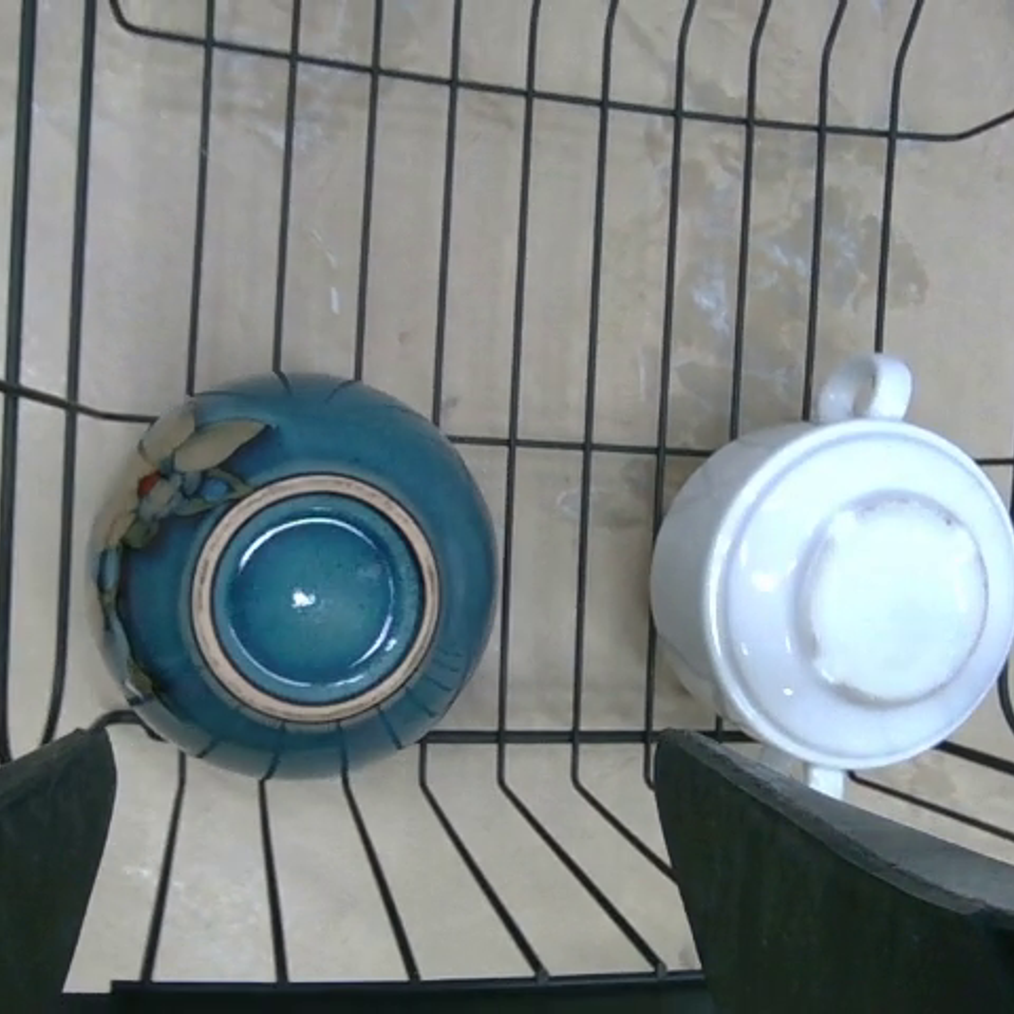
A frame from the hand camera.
To protect a centred gripper from the bowl at column 296, row 550, on which side should a bumper pad go, right or left?
Answer:
Left
Suppose the cup gets nudged to the left in the picture; would it end up more centred?
Answer:
Yes
In standard image coordinates, is the x value of the bowl at column 296, row 550 greater than half the image width?
Answer:
No
If every pixel's y were replaced by height minus y, which side would the cup land on, left or right?
Answer:
Right
